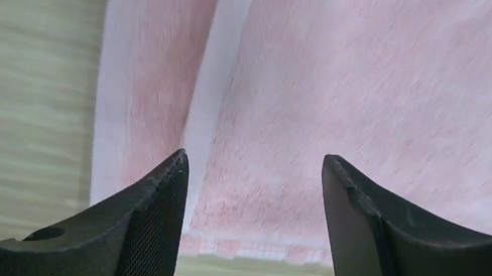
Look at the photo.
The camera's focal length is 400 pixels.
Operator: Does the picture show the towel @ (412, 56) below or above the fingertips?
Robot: In the picture, the towel @ (412, 56) is above the fingertips.
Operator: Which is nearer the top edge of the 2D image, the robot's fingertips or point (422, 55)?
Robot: Point (422, 55) is nearer the top of the 2D image than the robot's fingertips.
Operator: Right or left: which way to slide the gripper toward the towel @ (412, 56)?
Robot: I'm going with right.
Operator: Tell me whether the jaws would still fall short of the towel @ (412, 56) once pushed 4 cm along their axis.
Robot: yes
